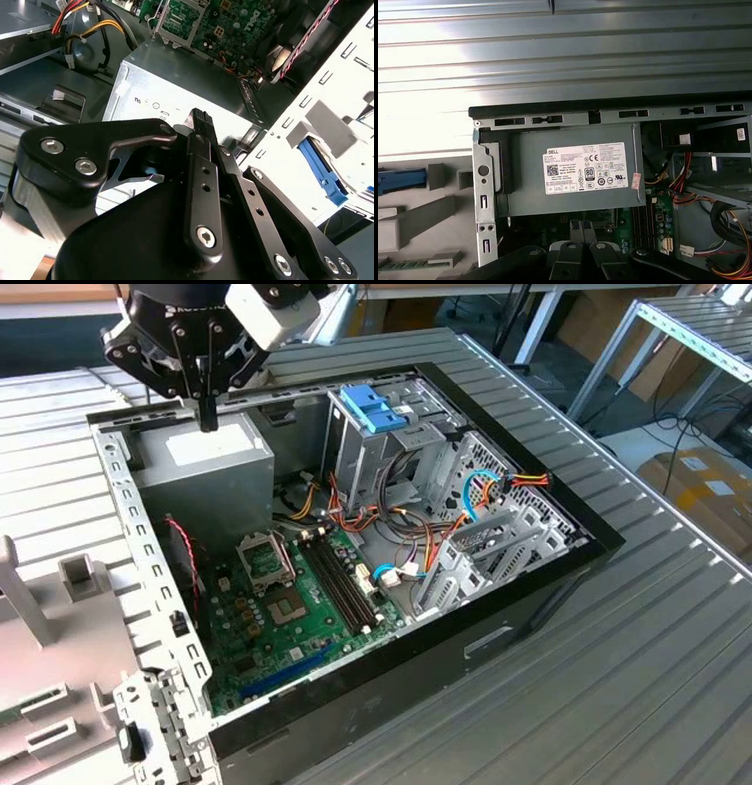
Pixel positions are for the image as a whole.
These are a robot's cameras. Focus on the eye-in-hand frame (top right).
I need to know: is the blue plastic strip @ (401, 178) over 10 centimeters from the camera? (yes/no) yes
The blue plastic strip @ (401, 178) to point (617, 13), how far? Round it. 40 centimeters
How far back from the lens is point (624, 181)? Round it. 22 centimeters
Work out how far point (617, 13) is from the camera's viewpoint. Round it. 39 centimeters
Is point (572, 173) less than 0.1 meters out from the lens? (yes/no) no
